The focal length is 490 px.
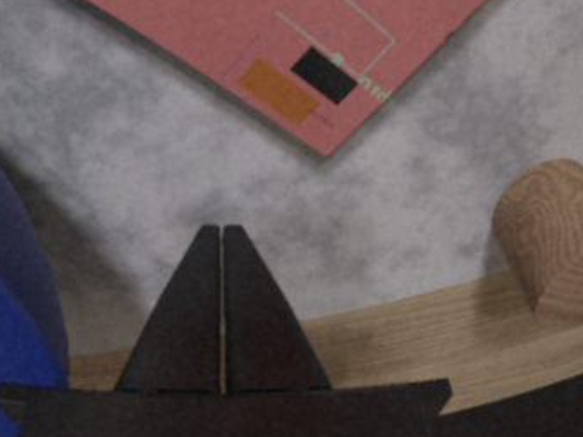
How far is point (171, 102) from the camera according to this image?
0.141m

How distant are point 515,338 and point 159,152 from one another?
0.217 meters

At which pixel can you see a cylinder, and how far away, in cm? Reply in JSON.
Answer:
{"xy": [566, 245], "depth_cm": 14.5}

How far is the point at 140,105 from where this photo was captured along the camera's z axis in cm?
14.1

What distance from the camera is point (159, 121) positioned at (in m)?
0.145

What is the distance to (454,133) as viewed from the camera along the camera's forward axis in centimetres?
15.9

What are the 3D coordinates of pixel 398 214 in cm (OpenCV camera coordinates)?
(4.0, -0.1, 18.0)

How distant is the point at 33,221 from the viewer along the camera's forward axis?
166 millimetres

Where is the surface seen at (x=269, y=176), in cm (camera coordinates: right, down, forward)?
(-0.7, -1.4, 16.3)

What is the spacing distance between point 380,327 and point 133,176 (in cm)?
13.7

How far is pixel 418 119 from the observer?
154 millimetres

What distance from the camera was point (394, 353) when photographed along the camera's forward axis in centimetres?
24.7

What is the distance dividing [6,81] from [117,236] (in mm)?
71

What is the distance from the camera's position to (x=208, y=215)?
172 mm
